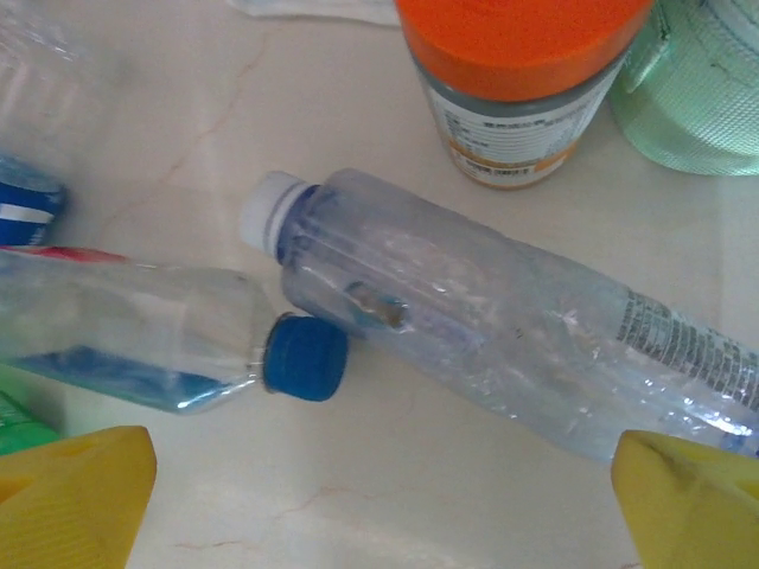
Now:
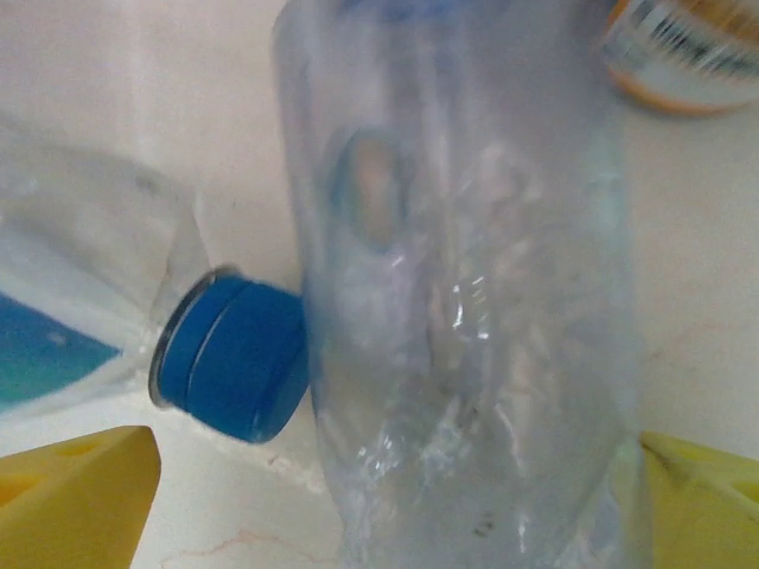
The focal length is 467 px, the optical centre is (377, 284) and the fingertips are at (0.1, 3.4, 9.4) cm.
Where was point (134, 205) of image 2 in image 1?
[231, 292]
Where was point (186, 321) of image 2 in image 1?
[275, 341]
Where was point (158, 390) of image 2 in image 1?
[268, 383]
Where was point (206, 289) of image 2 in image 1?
[281, 324]
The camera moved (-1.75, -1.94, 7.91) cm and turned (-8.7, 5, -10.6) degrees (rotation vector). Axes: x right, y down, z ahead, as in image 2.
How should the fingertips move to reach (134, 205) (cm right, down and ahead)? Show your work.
In image 1: (231, 292)
Lens distortion: small
Without the rotation = (231, 292) rotated by (8.7, -5, 10.6) degrees = (190, 188)
Shift in x = 190 - 134 = 56 px
Pixels from centre = 190 - 377 = -187 px
Depth = (focal length * move right - pixels from centre * move ahead) / shift = (467 * (-1.75) - (-187) * 7.91) / 56 = (-817.25 - (-1479.17)) / 56 = 661.92 / 56 = 11.8 cm
Right of the camera = (x - centre x) * depth / focal length = (134 - 377) * 11.8 / 467 = -6.1 cm
Down from the camera = (y - centre y) * depth / focal length = (205 - 284) * 11.8 / 467 = -2.0 cm
From the fingertips = (right, down, depth) - fingertips = (-6.1, -2.0, 11.8) - (0.1, 3.4, 9.4) = (-6.2, -5.4, 2.4) cm
Would the fingertips close on that exact spot? no
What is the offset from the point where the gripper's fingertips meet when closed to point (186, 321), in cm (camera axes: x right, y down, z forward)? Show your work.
In image 1: (275, 341)
Lens distortion: small
Without the rotation = (275, 341) rotated by (8.7, -5, 10.6) degrees = (230, 247)
Shift in y = 247 - 321 = -74 px
Pixels from centre = 247 - 284 = -37 px
Depth = (focal length * move down - pixels from centre * move ahead) / shift = (467 * (-1.94) - (-37) * 7.91) / (-74) = (-905.98 - (-292.67)) / (-74) = -613.31 / (-74) = 8.3 cm
Right of the camera = (x - centre x) * depth / focal length = (186 - 377) * 8.3 / 467 = -3.4 cm
Down from the camera = (y - centre y) * depth / focal length = (321 - 284) * 8.3 / 467 = 0.7 cm
From the fingertips = (right, down, depth) - fingertips = (-3.4, 0.7, 8.3) - (0.1, 3.4, 9.4) = (-3.5, -2.7, -1.1) cm
Would the fingertips close on that exact spot? no
